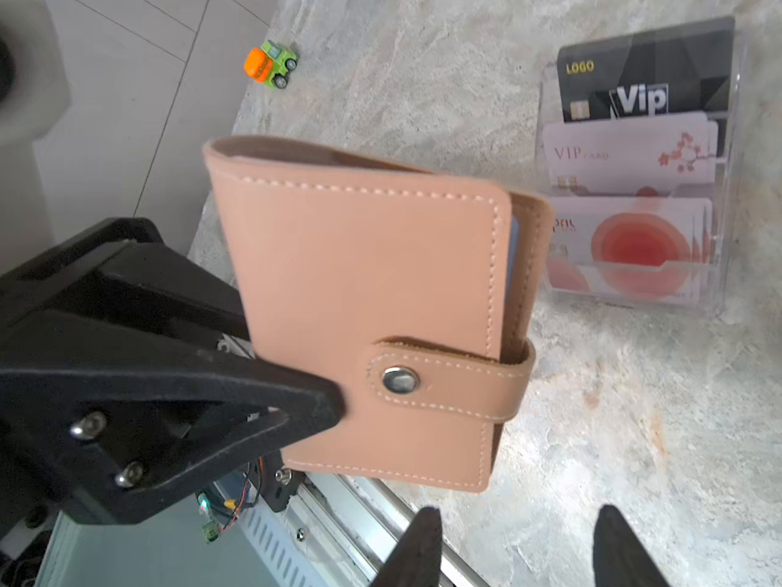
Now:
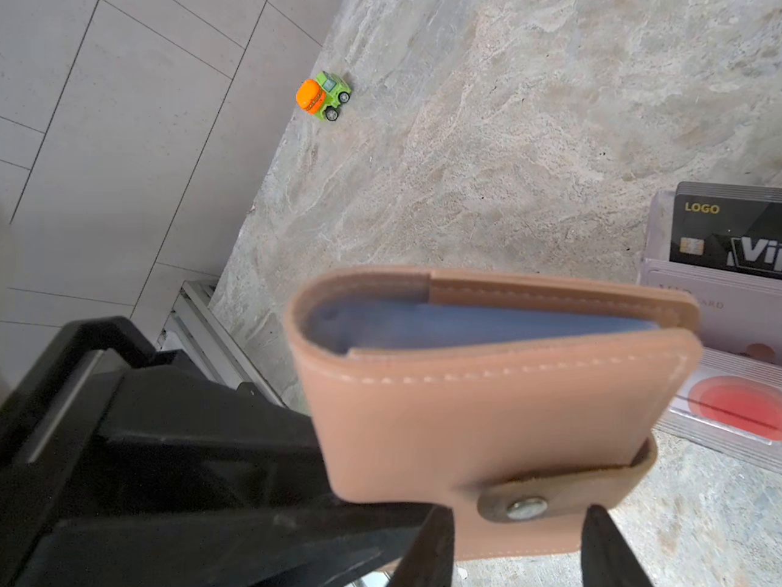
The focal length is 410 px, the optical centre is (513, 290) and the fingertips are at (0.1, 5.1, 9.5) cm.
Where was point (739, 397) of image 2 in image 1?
[629, 236]
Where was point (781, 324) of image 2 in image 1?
[656, 160]
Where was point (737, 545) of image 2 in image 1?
[651, 387]
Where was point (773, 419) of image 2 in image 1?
[659, 250]
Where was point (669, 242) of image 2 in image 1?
[561, 110]
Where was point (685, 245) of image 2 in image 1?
[574, 110]
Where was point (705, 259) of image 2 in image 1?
[592, 120]
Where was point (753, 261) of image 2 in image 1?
[631, 111]
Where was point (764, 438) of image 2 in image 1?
[656, 268]
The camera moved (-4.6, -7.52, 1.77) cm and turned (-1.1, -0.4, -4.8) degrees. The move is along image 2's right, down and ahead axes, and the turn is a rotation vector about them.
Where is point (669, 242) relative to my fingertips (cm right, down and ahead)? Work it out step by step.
In image 1: (561, 110)
Lens distortion: small, but non-square pixels can throw off triangulation
Depth ≈ 21.9 cm
Right of the camera ≈ 8.4 cm
Down from the camera ≈ -2.4 cm
From the fingertips = (right, down, depth) - fingertips = (8.4, -2.4, 21.9) - (0.1, 5.1, 9.5) = (8.3, -7.5, 12.4) cm
If I closed now, would that point be between the fingertips? no
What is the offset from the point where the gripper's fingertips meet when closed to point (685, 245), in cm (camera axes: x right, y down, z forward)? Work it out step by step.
In image 1: (574, 110)
Lens distortion: small, but non-square pixels can throw off triangulation
Depth ≈ 21.5 cm
Right of the camera ≈ 9.1 cm
Down from the camera ≈ -2.2 cm
From the fingertips = (right, down, depth) - fingertips = (9.1, -2.2, 21.5) - (0.1, 5.1, 9.5) = (9.0, -7.3, 12.0) cm
If I closed now, would that point be between the fingertips? no
